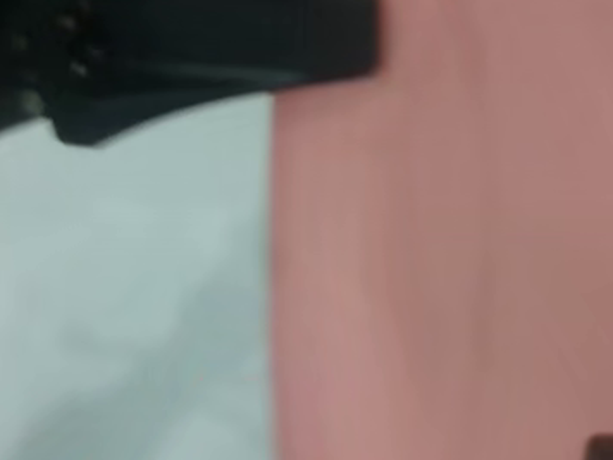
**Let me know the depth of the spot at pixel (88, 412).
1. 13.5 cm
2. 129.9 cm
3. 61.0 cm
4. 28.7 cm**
3

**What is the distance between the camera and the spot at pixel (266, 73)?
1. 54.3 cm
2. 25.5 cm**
2

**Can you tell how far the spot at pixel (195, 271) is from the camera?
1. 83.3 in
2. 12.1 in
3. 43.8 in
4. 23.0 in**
4

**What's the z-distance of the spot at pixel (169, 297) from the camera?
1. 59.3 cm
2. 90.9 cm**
1

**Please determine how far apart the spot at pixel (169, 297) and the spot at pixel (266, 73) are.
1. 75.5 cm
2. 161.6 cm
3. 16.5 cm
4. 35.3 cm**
4

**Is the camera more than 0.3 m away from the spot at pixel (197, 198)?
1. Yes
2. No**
1

